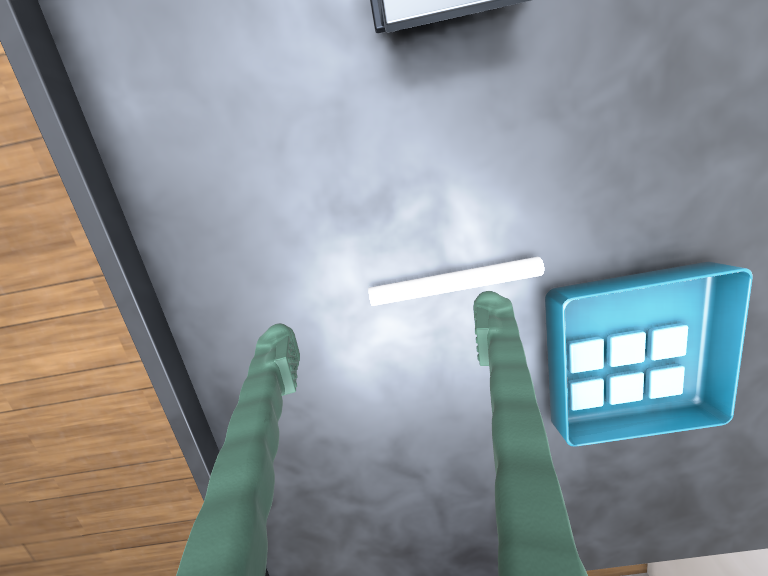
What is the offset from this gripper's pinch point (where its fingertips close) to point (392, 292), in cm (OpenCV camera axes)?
(0.8, -1.8, 11.4)

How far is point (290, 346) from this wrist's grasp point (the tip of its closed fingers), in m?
0.051

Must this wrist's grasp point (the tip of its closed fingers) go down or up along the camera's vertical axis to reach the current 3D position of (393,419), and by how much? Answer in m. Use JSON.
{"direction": "down", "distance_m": 0.124}

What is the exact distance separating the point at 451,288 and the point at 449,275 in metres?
0.012

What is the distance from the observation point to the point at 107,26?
24.6 cm

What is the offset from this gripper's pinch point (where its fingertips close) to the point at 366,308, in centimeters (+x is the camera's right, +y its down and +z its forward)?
(-1.8, -0.1, 13.7)

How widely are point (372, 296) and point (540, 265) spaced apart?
0.506 ft

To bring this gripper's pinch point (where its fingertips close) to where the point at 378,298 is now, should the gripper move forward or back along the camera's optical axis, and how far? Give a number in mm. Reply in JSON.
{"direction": "forward", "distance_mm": 115}

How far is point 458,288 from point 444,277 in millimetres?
17

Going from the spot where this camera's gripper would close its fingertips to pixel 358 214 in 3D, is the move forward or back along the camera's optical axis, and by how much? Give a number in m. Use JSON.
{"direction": "forward", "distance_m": 0.112}

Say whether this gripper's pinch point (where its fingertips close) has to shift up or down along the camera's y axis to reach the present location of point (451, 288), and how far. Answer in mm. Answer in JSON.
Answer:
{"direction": "up", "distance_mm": 21}

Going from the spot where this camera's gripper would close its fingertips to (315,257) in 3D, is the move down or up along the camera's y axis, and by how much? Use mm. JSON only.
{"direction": "up", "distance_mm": 51}

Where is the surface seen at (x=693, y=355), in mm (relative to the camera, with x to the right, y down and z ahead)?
(316, 69, 317)

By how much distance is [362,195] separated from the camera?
28.0 cm

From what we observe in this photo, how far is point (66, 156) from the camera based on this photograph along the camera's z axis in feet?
0.815

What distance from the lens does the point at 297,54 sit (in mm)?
250

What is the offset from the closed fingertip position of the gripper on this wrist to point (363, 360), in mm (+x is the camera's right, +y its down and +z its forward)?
(-22, 54, 152)

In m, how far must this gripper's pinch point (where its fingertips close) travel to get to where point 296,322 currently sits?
0.167

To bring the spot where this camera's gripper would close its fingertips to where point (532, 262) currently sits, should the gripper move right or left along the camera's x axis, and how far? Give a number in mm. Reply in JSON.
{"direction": "right", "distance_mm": 134}

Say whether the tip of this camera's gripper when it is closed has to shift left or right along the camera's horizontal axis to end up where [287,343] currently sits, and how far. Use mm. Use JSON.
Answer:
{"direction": "left", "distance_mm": 47}
